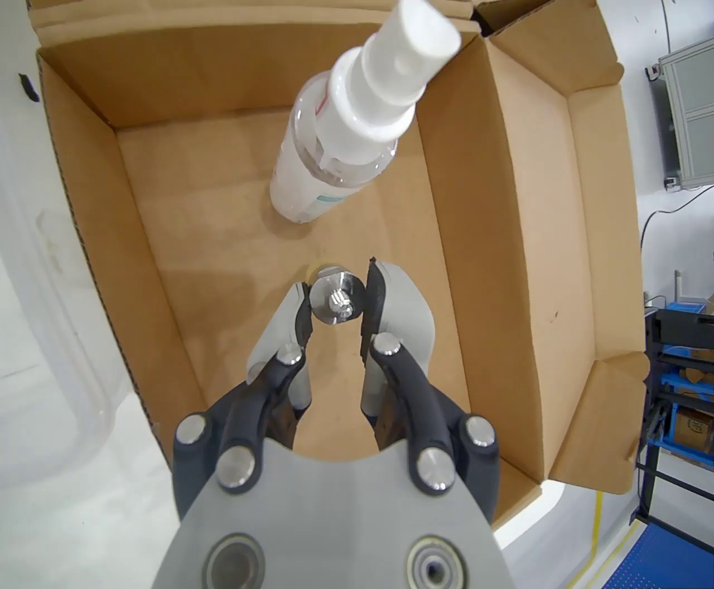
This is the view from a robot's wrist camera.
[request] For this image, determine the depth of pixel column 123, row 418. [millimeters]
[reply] Approx. 153 millimeters.
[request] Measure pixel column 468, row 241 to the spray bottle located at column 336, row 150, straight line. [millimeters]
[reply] Approx. 146 millimeters.
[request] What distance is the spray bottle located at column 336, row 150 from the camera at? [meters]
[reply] Approx. 0.084 meters.
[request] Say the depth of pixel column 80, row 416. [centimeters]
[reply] Approx. 14.6 centimeters.
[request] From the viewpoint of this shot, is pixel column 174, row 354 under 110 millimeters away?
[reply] No.
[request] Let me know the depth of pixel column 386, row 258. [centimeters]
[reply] Approx. 20.4 centimeters.
